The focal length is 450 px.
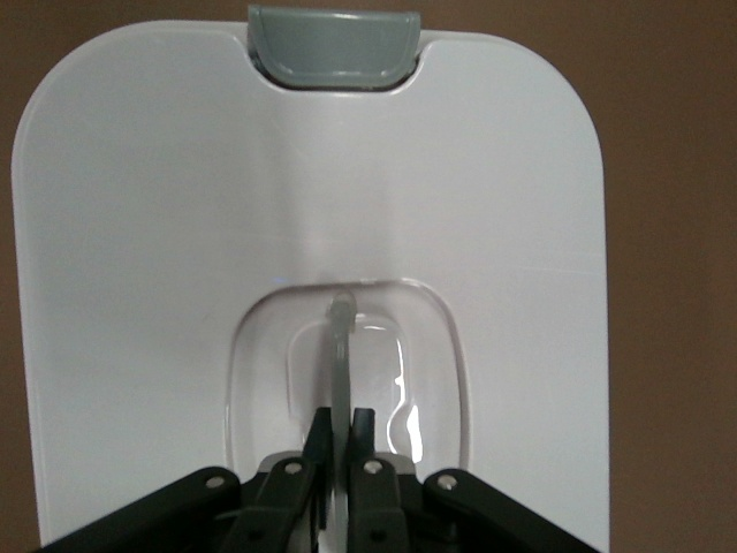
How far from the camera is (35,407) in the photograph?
16.1 centimetres

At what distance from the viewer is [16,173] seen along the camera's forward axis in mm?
156

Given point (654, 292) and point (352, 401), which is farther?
point (654, 292)

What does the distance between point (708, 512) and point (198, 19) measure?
57.3 centimetres

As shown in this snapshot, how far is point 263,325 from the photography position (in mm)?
172

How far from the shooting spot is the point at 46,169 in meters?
0.156

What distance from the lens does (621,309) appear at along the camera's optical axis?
367mm

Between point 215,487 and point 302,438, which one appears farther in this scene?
point 302,438

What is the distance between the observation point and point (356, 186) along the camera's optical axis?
0.174m

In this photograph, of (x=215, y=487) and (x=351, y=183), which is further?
(x=351, y=183)

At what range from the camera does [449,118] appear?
17.7 centimetres

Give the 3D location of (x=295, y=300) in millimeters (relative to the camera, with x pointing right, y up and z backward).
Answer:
(-30, -7, -173)

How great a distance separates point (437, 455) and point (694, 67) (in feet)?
1.289

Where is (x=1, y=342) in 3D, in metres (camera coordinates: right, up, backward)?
(-0.243, -0.040, -0.290)

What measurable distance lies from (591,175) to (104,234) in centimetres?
19.5

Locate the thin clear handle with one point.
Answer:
[340, 333]

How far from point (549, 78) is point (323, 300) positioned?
0.426 feet

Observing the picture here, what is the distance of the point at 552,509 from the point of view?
0.649 ft
